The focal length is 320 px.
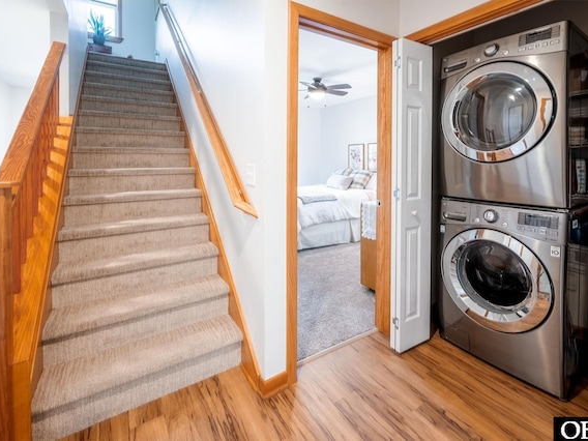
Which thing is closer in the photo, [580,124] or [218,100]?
[580,124]

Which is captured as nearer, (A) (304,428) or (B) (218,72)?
(A) (304,428)

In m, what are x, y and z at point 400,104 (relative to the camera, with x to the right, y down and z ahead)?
(0.62, -0.68, 1.86)

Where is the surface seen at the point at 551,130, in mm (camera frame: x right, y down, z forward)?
(1242, -432, 1512)

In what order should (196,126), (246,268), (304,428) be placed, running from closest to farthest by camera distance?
(304,428)
(246,268)
(196,126)

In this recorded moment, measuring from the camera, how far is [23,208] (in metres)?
1.57

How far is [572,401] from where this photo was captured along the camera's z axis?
1.57 m

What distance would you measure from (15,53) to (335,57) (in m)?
3.52

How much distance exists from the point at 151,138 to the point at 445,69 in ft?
8.29

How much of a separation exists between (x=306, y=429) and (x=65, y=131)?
263 centimetres

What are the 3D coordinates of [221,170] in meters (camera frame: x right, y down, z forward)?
(-0.46, -0.32, 2.04)

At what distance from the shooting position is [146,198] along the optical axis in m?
2.40

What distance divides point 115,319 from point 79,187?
1.19 m

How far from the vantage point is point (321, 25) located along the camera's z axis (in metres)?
1.71

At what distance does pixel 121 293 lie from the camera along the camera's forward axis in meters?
1.96

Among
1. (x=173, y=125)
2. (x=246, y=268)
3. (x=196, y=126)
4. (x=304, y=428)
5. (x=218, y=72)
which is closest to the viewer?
(x=304, y=428)

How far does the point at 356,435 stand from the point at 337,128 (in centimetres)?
678

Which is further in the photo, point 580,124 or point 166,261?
point 166,261

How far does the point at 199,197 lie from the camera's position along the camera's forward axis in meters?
2.61

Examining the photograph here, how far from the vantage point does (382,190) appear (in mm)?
2163

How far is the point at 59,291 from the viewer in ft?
5.95

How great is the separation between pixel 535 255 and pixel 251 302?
151 cm

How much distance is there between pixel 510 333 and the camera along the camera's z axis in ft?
5.64
